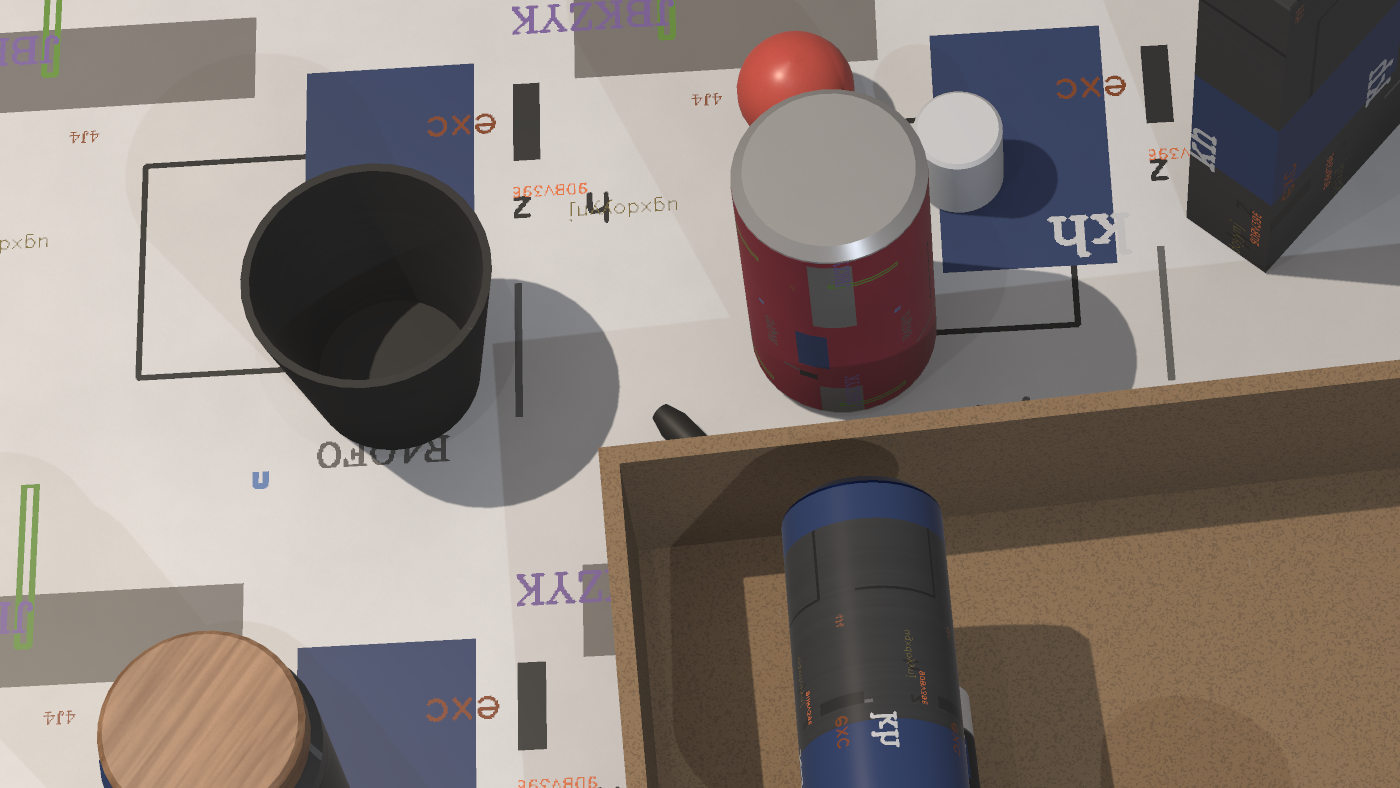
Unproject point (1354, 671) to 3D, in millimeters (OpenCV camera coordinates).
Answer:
(223, 94, 1461)

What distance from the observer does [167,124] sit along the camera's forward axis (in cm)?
159.5

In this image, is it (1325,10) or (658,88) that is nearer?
(1325,10)

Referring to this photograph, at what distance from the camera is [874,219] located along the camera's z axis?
4.647ft

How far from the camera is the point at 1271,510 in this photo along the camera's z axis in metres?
1.49

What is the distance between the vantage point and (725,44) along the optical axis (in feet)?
5.22

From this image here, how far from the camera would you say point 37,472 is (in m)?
1.53

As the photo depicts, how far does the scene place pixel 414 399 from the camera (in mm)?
1478

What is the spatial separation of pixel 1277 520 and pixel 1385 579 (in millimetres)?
43

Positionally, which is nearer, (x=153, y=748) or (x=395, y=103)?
(x=153, y=748)

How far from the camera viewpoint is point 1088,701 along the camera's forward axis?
146.4 cm

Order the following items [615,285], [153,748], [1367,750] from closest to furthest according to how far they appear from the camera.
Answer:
1. [153,748]
2. [1367,750]
3. [615,285]

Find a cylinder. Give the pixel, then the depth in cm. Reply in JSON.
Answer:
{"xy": [961, 150], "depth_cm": 152.5}

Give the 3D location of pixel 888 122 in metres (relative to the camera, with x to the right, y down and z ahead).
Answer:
(0.063, -0.091, 1.432)

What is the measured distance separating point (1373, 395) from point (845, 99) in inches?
7.99

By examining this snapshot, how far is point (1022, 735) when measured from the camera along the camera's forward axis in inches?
57.48

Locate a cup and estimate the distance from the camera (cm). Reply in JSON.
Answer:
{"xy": [373, 300], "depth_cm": 154.8}

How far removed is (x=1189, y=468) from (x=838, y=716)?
192mm

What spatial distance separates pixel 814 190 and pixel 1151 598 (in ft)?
0.62
